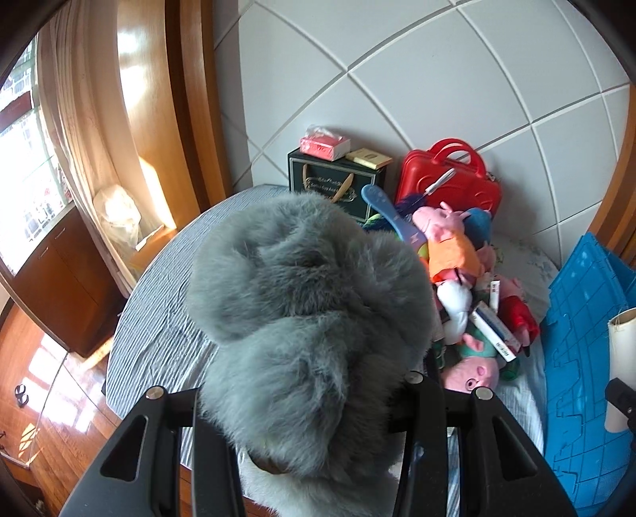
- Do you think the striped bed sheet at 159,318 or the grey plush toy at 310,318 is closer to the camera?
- The nearer one is the grey plush toy.
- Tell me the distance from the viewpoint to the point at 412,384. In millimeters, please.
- About 75 millimeters.
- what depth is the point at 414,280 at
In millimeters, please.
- Its depth is about 84 millimeters.
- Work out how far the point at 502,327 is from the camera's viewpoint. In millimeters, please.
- Depth: 368 millimeters.
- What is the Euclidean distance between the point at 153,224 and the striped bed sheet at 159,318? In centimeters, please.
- Somewhere around 96.8 centimeters.
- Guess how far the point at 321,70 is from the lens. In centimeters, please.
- 55.7 centimeters.
